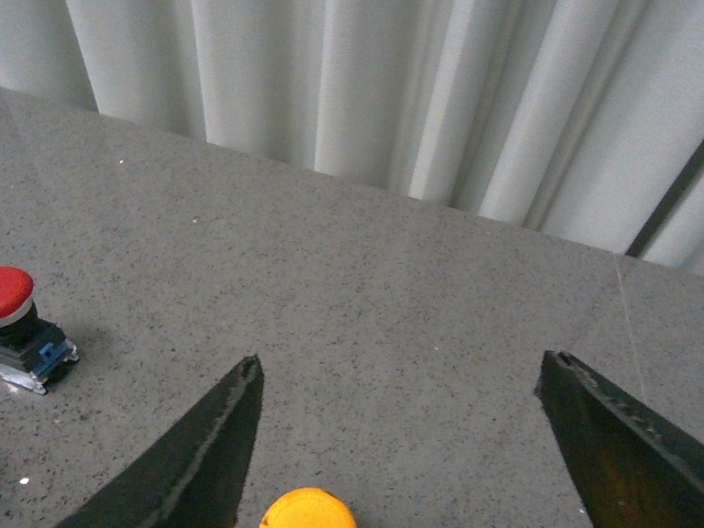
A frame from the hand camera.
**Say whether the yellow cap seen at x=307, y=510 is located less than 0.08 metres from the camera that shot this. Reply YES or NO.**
NO

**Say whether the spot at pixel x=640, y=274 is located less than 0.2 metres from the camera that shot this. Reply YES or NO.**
NO

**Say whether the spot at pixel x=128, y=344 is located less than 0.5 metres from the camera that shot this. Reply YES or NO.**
YES

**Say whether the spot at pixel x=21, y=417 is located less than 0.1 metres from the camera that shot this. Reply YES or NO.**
NO

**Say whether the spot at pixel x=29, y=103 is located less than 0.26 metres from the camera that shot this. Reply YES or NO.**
NO

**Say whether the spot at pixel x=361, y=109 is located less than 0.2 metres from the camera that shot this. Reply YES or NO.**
NO

